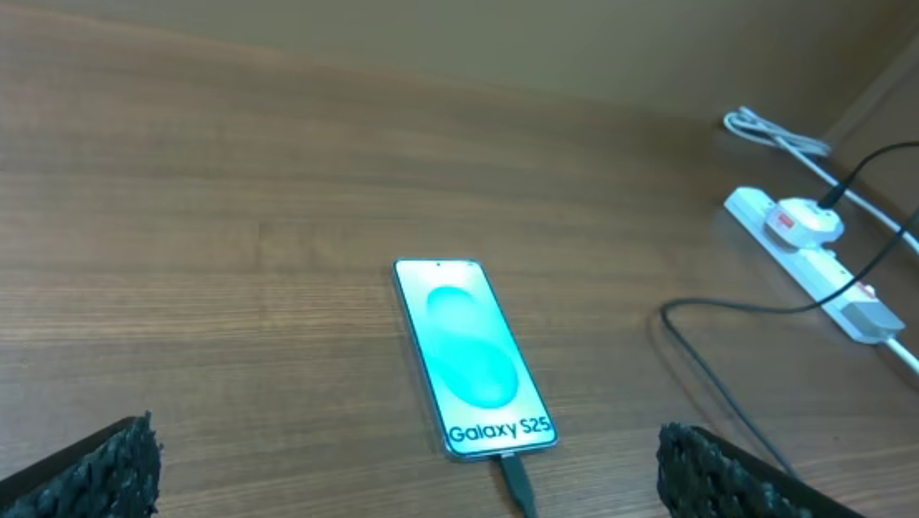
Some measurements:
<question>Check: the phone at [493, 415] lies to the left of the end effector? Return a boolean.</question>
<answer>False</answer>
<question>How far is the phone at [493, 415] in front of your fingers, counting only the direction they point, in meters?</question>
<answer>0.167 meters</answer>
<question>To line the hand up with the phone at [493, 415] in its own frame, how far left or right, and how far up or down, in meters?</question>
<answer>0.043 meters to the right, then 0.144 meters down</answer>
